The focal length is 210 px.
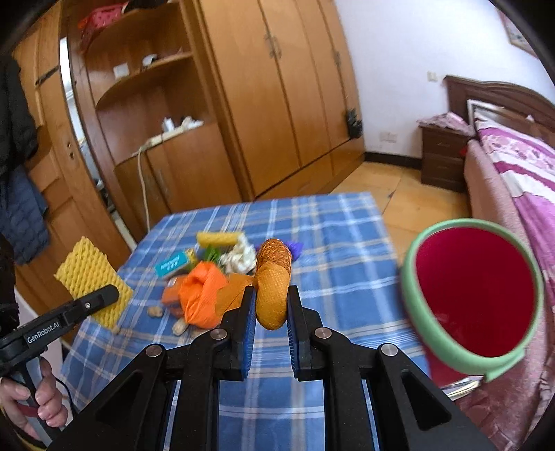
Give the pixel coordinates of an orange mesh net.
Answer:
(272,288)

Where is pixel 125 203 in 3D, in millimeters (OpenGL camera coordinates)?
(-841, 193, -1009)

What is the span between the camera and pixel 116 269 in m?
0.842

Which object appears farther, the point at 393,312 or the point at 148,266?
the point at 148,266

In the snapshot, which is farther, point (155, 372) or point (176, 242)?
point (176, 242)

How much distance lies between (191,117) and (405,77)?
6.054ft

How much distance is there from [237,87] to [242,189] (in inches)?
19.76

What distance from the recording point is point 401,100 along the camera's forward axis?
141.6 cm

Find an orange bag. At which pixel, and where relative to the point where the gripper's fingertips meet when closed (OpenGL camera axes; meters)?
(203,295), offset (-0.080, -0.030, -0.101)

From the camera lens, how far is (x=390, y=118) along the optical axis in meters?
1.613

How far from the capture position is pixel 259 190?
1059mm

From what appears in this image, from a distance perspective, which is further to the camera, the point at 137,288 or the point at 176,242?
the point at 176,242

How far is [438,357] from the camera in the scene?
0.145 metres

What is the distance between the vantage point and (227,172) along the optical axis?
96.4 centimetres

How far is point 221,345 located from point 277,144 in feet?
3.666

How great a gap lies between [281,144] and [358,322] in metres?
1.048

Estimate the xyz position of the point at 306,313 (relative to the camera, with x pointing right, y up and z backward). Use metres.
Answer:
(0.016, -0.035, -0.096)

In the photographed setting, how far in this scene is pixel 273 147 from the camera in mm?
1039

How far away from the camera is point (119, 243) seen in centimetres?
80.7
